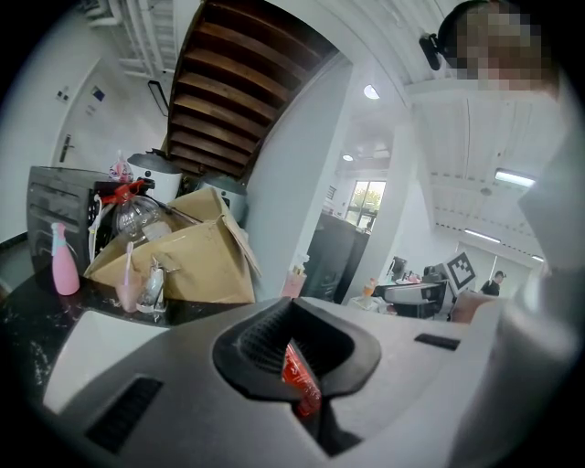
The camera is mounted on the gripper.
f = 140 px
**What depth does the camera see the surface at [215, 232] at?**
The surface at [215, 232] sits about 13.2 inches away.

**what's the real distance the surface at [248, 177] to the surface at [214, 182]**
approx 49.9 inches

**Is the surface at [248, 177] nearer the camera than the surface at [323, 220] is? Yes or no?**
No.

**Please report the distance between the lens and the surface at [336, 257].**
It's about 45.9 inches away.

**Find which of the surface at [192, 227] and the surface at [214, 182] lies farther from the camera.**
the surface at [214, 182]

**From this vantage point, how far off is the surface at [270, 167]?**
About 62.9 inches.

